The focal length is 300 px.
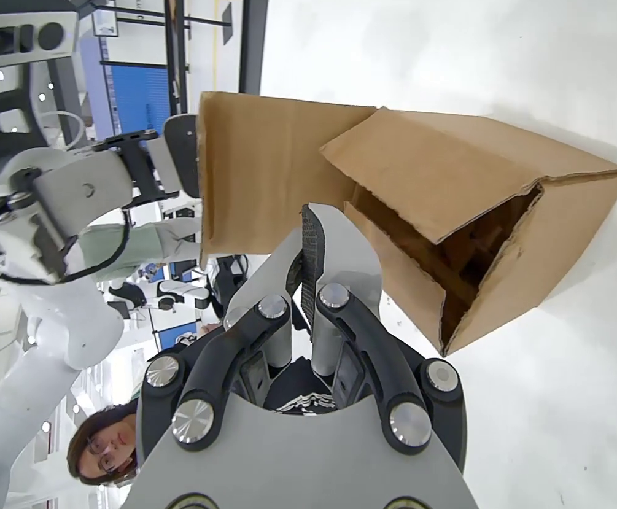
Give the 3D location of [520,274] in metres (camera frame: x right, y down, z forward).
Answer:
(0.085, 0.009, 0.115)

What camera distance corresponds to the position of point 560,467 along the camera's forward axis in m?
0.166

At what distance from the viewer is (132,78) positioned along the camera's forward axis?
316.1 centimetres

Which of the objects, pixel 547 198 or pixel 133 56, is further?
pixel 133 56

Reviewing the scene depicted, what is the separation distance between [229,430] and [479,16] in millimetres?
222

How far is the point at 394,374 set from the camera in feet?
0.216

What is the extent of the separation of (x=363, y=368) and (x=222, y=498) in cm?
3.5

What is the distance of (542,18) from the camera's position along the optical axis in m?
0.120

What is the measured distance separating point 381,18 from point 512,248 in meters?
0.214

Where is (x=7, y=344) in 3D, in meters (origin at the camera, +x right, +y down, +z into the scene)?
(-3.999, 1.204, 3.881)

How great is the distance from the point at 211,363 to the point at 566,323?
7.02 inches

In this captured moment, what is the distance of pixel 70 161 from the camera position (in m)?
0.169

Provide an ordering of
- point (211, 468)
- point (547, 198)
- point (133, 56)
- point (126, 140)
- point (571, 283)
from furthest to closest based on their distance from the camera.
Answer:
point (133, 56), point (126, 140), point (571, 283), point (547, 198), point (211, 468)

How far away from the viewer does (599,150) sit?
118 mm

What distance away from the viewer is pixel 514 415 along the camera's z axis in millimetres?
189

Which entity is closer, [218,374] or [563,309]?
[218,374]

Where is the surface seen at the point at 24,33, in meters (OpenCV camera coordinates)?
(-0.158, -0.120, 0.139)

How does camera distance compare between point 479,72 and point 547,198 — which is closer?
point 547,198

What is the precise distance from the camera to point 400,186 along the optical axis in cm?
11.3

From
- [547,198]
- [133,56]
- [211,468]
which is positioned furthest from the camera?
[133,56]

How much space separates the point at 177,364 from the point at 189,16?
3975 mm

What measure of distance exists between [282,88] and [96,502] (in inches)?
247.87

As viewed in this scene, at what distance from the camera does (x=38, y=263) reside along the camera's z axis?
0.489 ft
